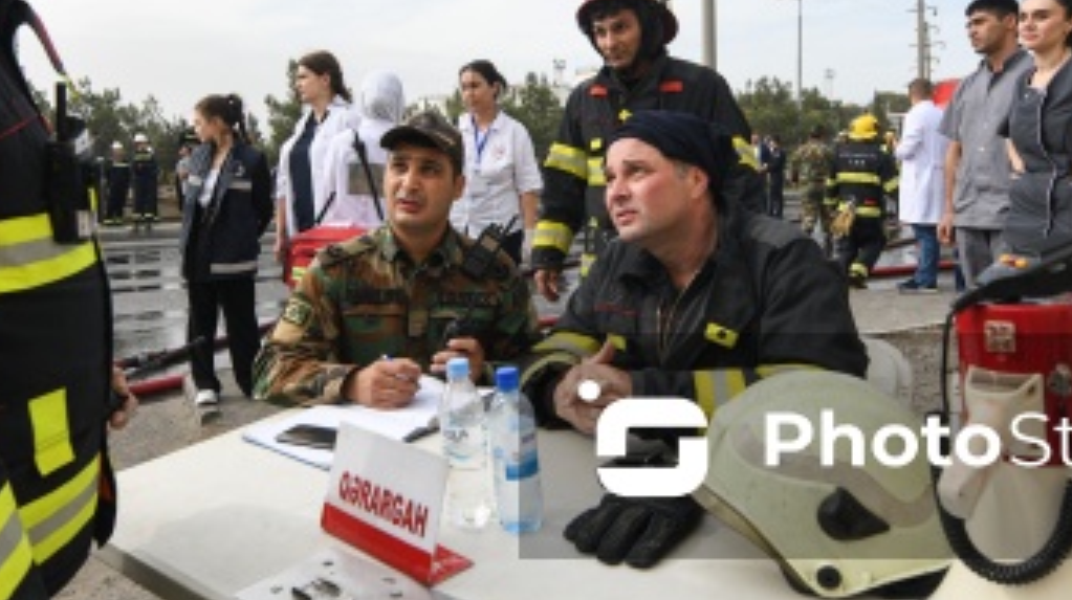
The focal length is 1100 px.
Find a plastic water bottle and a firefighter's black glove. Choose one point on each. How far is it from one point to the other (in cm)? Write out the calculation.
Plastic water bottle: pixel (513, 453), depth ≈ 144.6 cm
Firefighter's black glove: pixel (633, 529), depth ≈ 133.7 cm
Difference in the image plane ≈ 15.4 cm
Depth difference = 144.6 - 133.7 = 10.9 cm
Total distance = sqrt(difference in the image plane^2 + depth difference^2) = sqrt(15.4^2 + 10.9^2) = 18.9 cm
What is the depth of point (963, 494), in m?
1.023
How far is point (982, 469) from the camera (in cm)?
100.7
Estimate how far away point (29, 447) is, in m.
1.072
